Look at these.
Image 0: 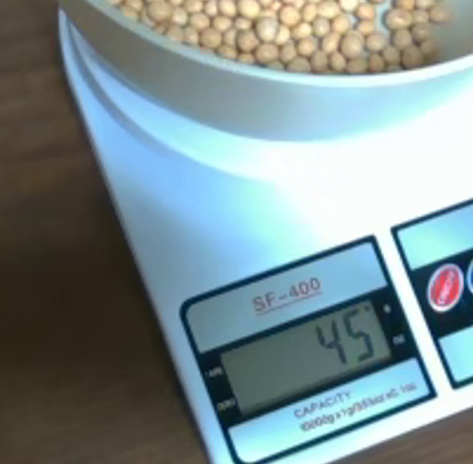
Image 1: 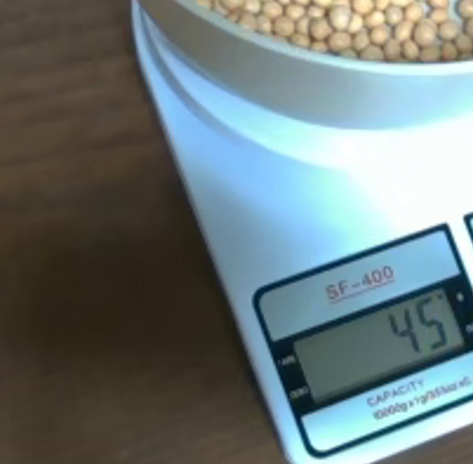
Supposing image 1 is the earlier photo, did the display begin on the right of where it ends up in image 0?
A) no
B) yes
B) yes
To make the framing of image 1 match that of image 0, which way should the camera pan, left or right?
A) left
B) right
B) right
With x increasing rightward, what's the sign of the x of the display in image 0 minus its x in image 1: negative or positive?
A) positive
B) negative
B) negative
